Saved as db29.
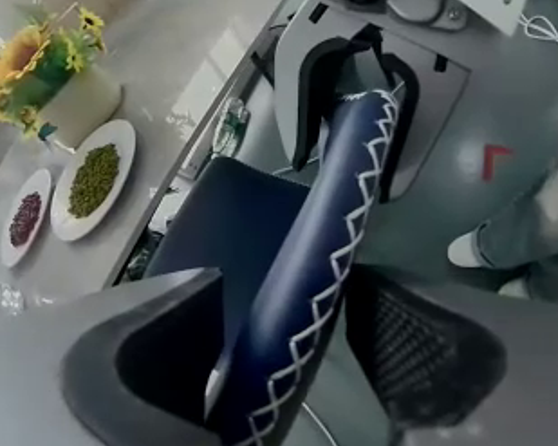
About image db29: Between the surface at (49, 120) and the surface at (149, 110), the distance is 140 millimeters.
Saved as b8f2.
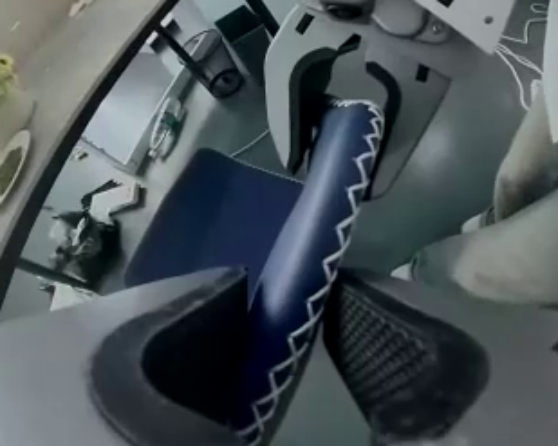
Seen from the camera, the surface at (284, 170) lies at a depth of 1050 millimeters.
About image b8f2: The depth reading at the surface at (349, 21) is 107 millimeters.
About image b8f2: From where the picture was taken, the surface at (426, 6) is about 74 millimeters away.
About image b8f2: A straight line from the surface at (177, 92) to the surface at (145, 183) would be 544 millimeters long.
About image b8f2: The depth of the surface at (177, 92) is 1356 millimeters.
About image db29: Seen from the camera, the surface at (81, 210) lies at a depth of 270 millimeters.
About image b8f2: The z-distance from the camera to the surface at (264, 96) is 1174 millimeters.
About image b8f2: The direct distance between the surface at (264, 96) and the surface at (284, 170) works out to 414 millimeters.
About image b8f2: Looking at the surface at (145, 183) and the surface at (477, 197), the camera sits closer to the surface at (477, 197).
